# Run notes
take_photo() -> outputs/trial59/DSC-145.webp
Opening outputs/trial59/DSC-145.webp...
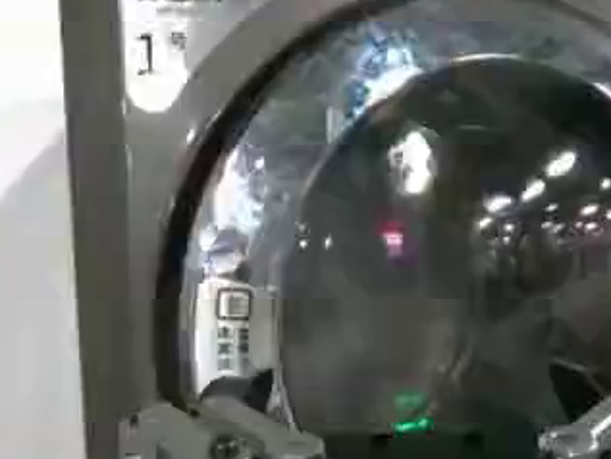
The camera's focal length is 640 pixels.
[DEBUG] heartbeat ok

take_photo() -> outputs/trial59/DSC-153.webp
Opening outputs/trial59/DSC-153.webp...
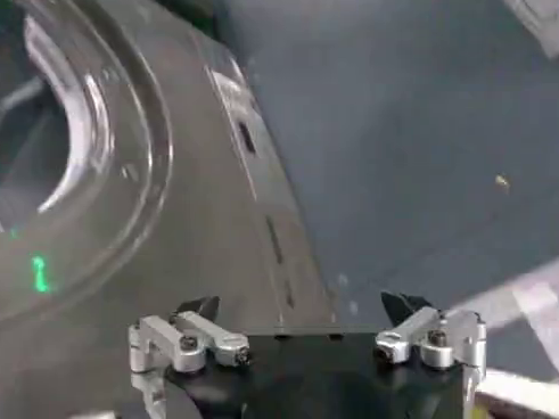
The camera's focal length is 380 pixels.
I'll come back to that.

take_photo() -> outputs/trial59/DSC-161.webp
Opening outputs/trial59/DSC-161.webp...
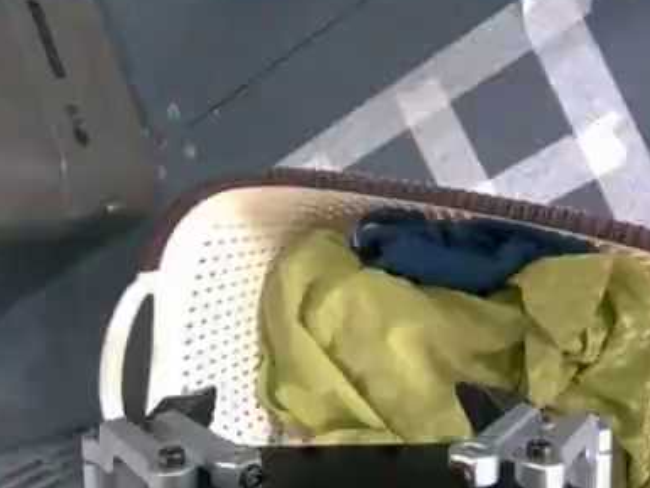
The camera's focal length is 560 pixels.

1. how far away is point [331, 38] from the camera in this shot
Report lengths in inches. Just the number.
20.9
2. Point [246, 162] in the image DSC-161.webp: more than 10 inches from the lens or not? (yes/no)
Yes.
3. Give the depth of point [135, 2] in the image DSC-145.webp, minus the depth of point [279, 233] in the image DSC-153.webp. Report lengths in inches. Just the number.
-5.6
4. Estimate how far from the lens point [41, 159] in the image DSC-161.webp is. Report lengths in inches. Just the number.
19.0
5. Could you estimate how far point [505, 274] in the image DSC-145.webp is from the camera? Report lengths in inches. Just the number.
22.6
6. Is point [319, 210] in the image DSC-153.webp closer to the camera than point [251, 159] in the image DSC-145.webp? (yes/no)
No.
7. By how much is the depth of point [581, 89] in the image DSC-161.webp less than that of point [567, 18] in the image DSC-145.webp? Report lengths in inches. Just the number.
3.8
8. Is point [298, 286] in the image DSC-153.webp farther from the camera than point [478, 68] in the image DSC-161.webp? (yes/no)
Yes.
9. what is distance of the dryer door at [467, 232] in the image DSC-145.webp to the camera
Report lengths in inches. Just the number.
22.3
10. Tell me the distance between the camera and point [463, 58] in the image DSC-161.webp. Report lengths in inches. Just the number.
19.2
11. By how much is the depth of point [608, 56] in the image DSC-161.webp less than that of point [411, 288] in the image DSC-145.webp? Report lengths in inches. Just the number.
4.4
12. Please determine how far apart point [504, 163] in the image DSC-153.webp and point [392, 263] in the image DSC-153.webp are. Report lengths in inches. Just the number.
8.3
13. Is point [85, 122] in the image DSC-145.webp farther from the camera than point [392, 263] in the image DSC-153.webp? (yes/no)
No.
